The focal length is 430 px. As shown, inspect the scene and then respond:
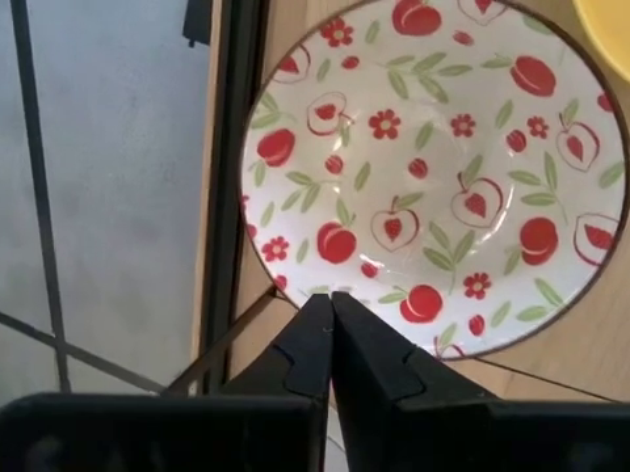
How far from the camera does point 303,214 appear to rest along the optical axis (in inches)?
7.04

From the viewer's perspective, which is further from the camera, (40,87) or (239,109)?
(40,87)

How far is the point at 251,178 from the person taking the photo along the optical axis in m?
0.156

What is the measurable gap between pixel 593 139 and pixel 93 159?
1570 mm

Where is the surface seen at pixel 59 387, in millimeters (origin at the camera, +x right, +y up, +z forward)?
(-1235, -733, 1957)

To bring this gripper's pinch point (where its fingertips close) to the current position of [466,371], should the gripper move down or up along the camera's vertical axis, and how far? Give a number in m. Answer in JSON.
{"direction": "down", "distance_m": 0.054}

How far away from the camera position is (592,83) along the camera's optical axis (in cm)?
11.2

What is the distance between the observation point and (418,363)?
68mm

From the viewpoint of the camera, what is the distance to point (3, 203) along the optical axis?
5.512ft

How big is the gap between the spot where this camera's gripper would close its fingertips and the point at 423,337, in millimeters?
65

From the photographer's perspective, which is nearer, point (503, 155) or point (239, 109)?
point (503, 155)

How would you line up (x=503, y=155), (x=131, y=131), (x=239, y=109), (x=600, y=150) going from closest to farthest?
(x=600, y=150) → (x=503, y=155) → (x=239, y=109) → (x=131, y=131)

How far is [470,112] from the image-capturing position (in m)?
0.162

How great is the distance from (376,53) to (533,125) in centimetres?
5.8

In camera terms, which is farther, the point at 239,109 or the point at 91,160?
the point at 91,160

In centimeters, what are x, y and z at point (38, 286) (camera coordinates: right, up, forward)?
(-121.6, -22.2, 178.1)

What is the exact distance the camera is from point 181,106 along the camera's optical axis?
4.074 feet

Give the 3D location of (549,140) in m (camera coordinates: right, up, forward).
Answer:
(0.077, 0.031, 0.144)

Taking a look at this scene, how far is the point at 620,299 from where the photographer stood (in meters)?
0.195

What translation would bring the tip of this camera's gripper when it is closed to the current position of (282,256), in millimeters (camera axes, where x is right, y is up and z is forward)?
(-16, 12, 58)

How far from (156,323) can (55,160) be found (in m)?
0.705

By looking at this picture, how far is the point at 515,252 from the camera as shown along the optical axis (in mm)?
161

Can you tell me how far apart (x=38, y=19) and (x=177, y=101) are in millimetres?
572

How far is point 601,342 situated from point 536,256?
9.1cm

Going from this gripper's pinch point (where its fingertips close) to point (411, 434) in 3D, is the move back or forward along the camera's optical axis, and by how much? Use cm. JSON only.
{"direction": "back", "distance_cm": 5.8}

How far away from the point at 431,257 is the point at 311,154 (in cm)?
6.7

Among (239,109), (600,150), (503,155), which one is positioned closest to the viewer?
(600,150)
